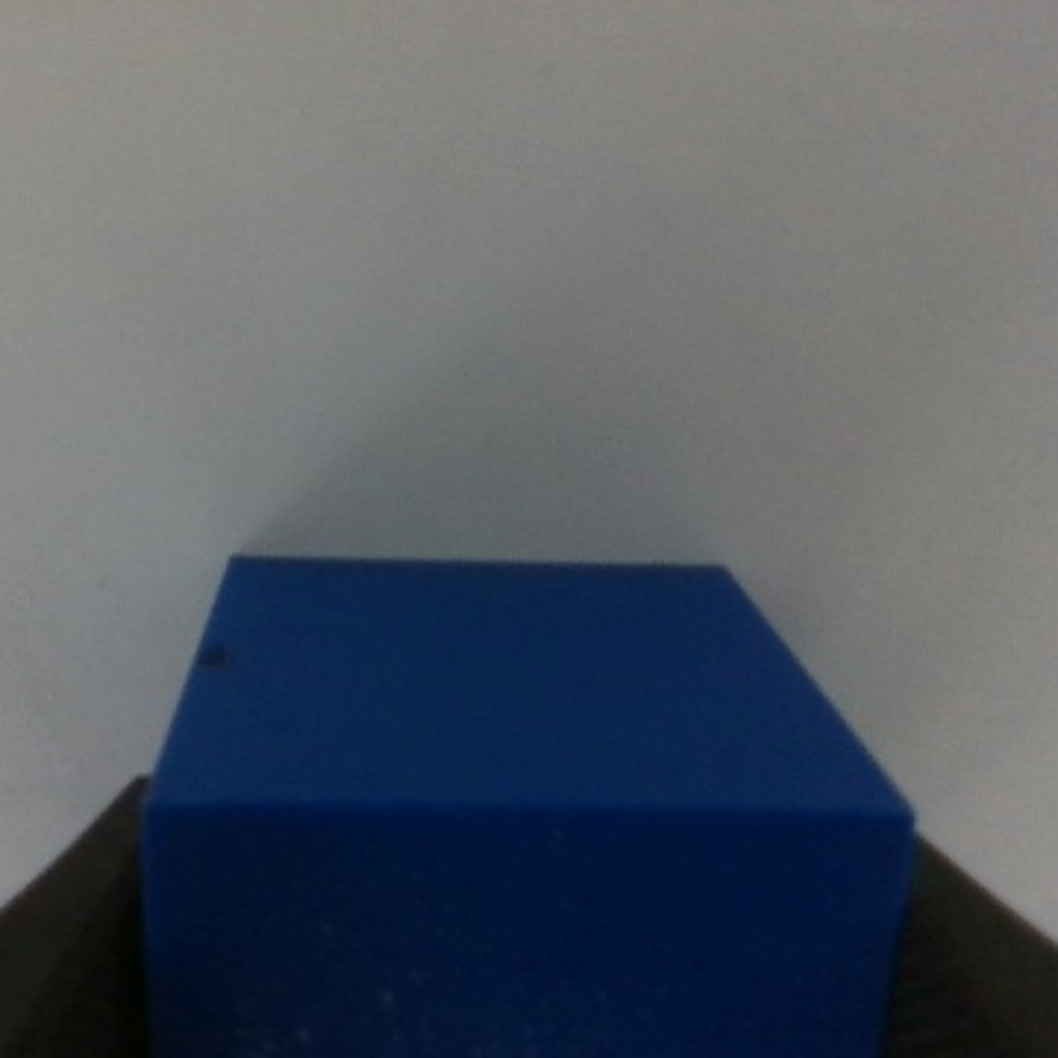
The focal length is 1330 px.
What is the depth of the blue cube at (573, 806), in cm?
9.3
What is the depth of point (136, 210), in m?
0.133
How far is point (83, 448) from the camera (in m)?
0.140
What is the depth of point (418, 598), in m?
0.134
